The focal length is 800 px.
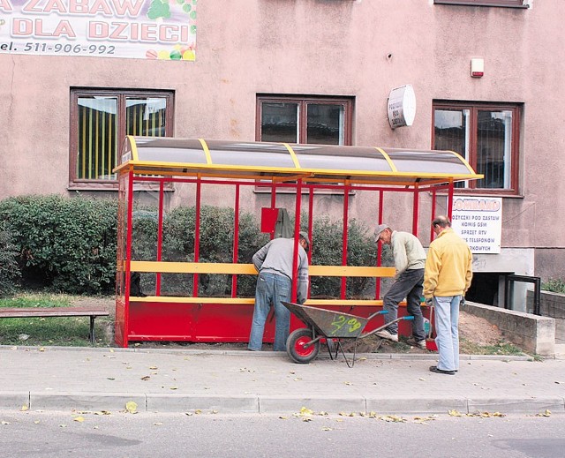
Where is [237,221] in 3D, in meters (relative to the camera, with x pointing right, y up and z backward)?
(-0.62, 0.11, -11.16)

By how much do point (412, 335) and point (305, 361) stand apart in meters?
1.98

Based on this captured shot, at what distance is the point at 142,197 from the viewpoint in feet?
47.0

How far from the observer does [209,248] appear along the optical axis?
12.5 meters

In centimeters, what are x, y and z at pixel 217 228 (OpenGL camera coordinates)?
(-102, 1, -1266)

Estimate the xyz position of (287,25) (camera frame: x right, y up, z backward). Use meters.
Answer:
(0.09, 3.78, -14.87)

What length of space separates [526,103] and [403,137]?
8.56 feet

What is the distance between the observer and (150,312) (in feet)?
33.1

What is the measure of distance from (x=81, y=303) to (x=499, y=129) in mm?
8817

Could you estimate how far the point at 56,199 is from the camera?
13.4m

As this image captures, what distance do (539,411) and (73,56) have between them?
1010 centimetres

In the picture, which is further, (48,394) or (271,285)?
(271,285)

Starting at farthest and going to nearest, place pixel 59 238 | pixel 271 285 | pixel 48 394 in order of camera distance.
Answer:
1. pixel 59 238
2. pixel 271 285
3. pixel 48 394

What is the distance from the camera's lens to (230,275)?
37.1ft

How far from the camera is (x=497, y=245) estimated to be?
50.2 ft

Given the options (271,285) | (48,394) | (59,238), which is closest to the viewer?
(48,394)

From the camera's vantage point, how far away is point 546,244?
15641mm

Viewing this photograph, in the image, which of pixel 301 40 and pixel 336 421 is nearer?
pixel 336 421

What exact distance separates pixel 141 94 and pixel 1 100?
8.03ft

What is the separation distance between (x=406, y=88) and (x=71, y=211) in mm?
6258

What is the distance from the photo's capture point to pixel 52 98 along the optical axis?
14.3 metres

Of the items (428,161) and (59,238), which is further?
(59,238)

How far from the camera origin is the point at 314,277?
487 inches
